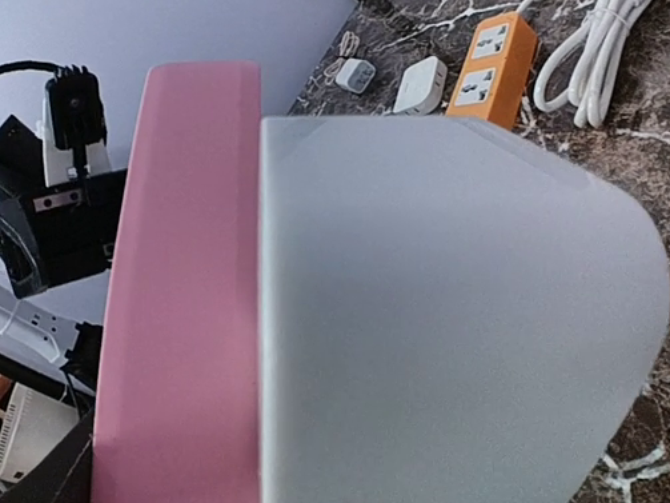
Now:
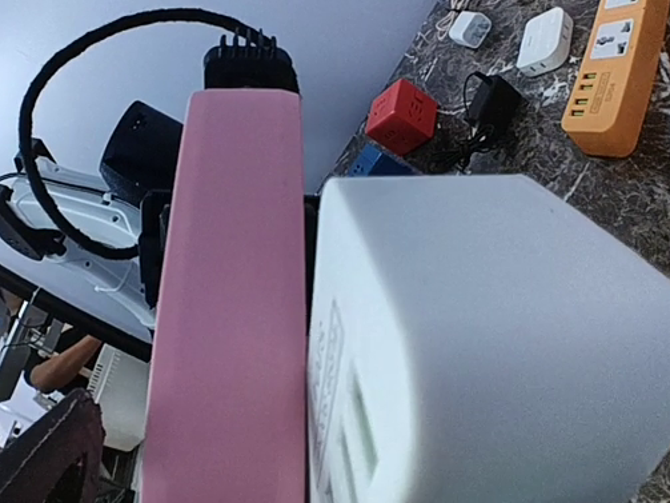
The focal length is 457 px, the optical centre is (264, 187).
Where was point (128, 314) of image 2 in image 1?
[33, 352]
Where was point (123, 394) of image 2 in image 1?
[37, 432]
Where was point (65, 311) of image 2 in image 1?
out of view
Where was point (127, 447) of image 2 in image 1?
hidden
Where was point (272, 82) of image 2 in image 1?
moved
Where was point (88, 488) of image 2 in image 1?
on the gripper
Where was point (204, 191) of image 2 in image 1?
moved
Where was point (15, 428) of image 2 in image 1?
out of view
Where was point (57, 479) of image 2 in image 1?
on the gripper
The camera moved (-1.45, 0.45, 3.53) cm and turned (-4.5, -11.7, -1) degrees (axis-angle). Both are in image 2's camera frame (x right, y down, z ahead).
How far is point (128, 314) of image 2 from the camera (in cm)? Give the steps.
Same point in image 1: (33, 352)
Lens distortion: too large to triangulate
Depth ≈ 89.3 cm
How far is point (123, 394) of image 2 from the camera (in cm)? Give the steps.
Same point in image 1: (37, 432)
Lens distortion: too large to triangulate
Depth ≈ 90.2 cm
